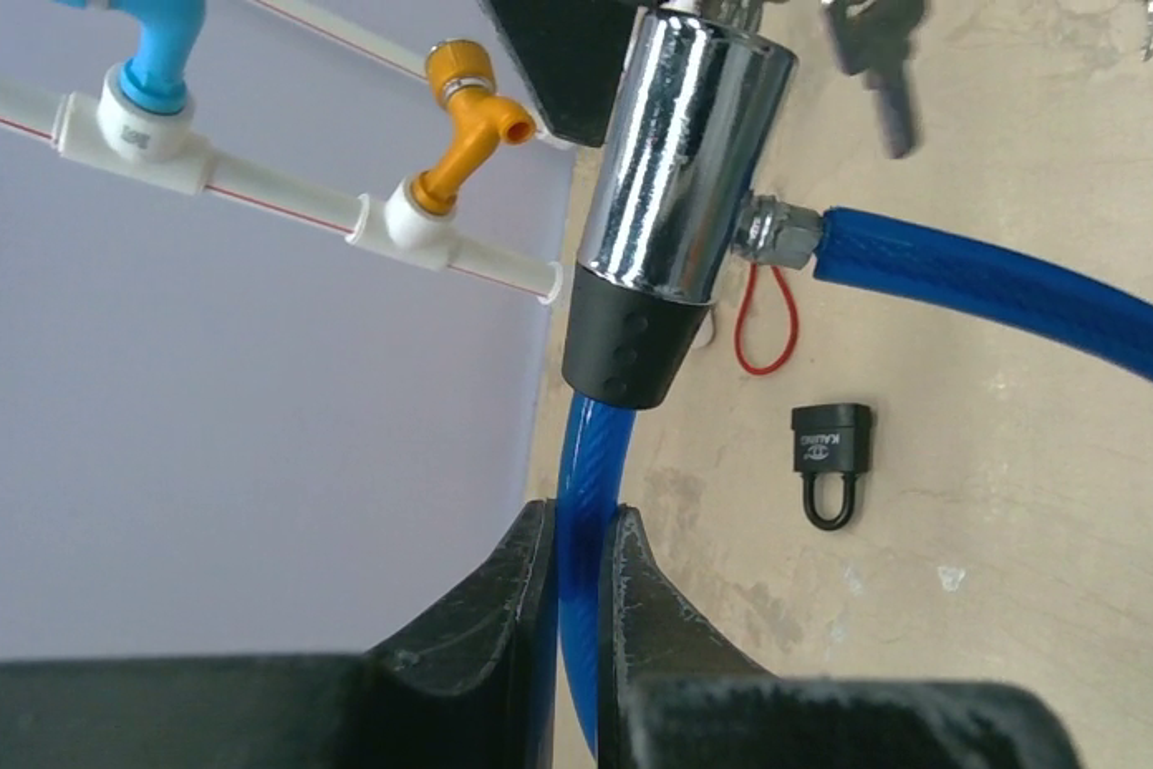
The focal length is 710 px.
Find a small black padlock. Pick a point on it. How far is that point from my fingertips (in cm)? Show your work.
Where the fingertips would meet: pixel (584, 521), depth ≈ 14.8 cm
Small black padlock: pixel (832, 426), depth ≈ 49.7 cm
Ahead = object depth - fingertip depth = 49.7 - 14.8 = 34.9 cm
Right of the fingertips ≈ 15.4 cm
Down from the fingertips ≈ -0.8 cm
Total distance = √(ahead² + right² + down²) = √(34.9² + 15.4² + (-0.8)²) = 38.2 cm
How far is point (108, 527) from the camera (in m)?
0.632
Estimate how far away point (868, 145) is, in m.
0.550
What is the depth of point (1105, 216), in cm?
40.8
